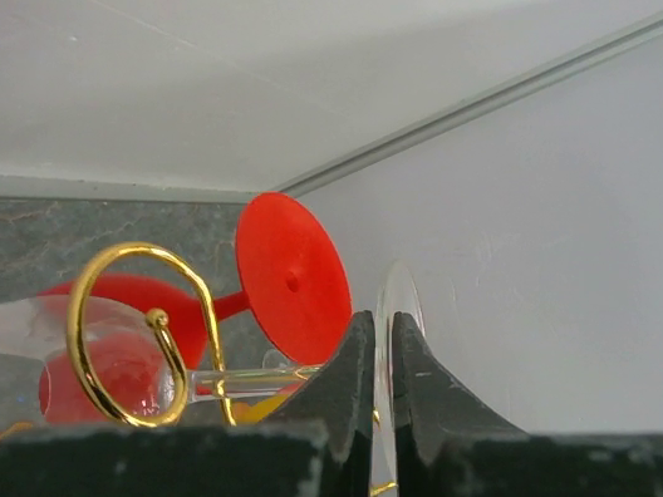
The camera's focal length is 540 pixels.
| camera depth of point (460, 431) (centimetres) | 7.1 |
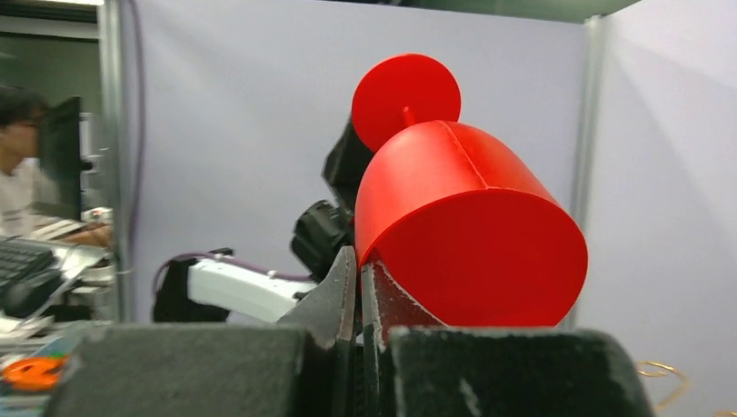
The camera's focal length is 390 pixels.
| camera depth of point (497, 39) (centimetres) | 86.6 |
